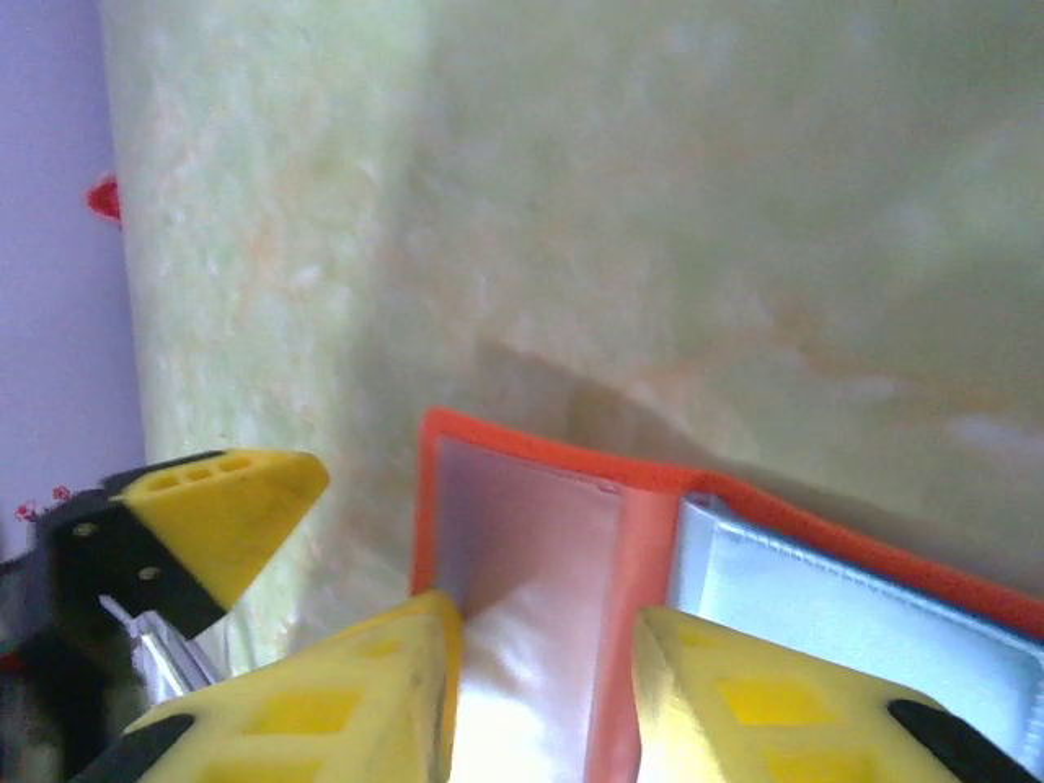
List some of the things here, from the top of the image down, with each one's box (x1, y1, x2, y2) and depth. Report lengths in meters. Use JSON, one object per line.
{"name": "red object", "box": [85, 175, 122, 225], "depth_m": 0.527}
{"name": "red object", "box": [411, 409, 1044, 783], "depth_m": 0.133}
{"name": "red fabric book", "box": [411, 409, 1044, 783], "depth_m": 0.152}

